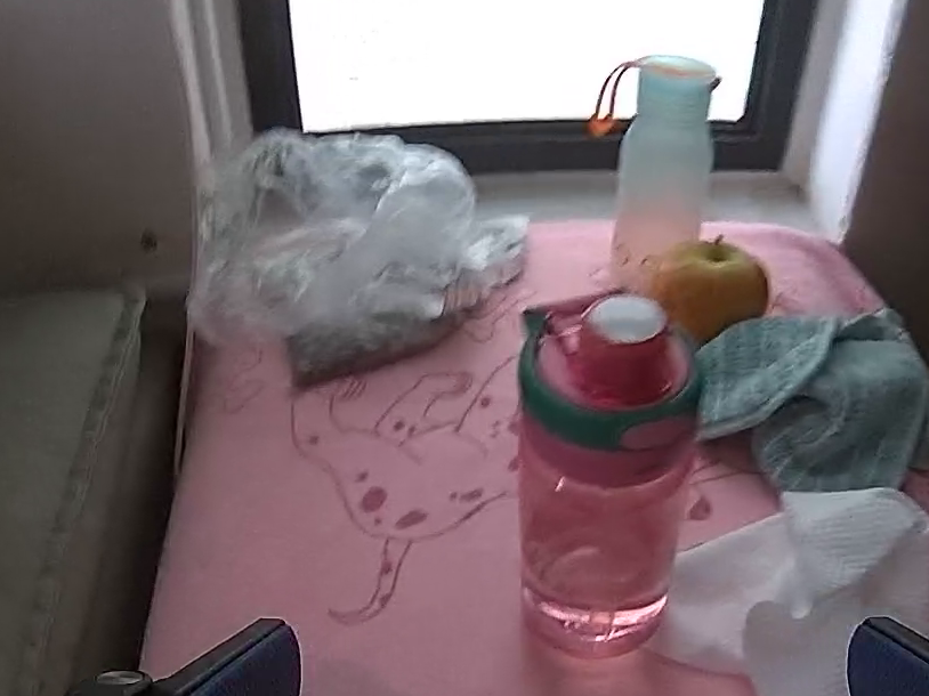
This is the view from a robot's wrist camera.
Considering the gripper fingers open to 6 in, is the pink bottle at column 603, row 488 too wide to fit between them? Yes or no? No
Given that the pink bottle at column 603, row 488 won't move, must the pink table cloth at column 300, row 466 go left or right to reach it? Right
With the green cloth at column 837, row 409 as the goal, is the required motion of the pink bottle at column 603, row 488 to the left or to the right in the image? Right
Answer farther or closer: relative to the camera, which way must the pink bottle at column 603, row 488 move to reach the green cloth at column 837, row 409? Farther
